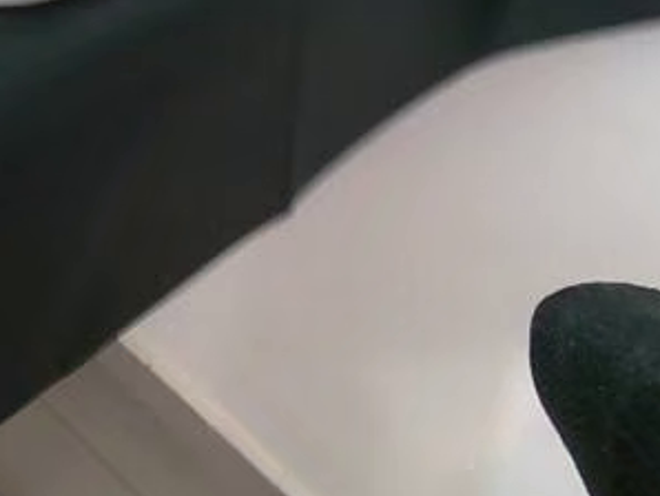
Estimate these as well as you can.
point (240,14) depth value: 29.5 cm
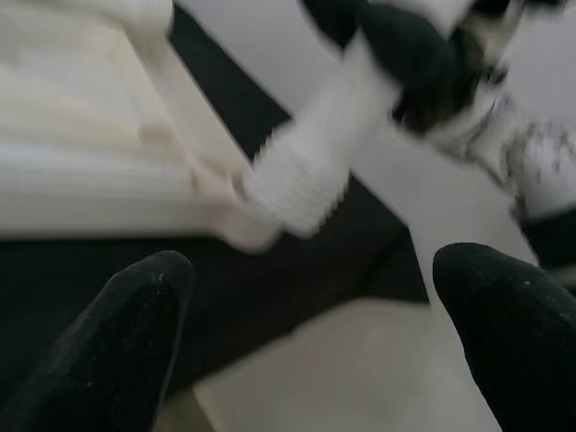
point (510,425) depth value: 7.2 cm
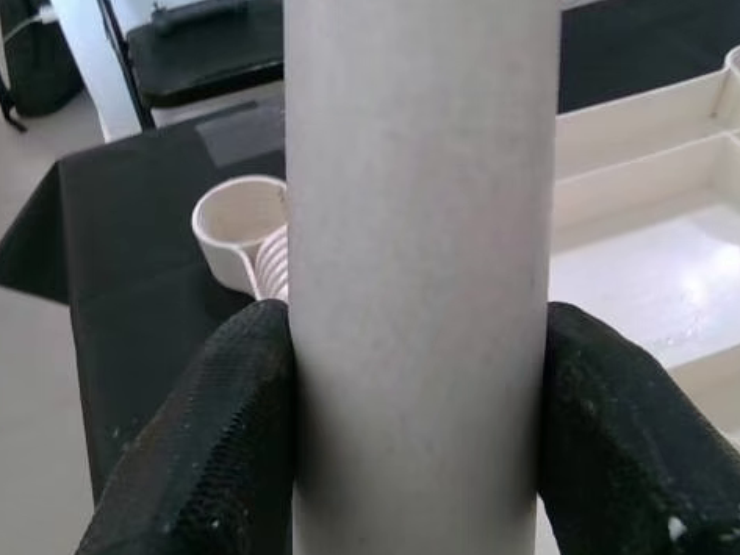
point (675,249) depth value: 33.0 cm
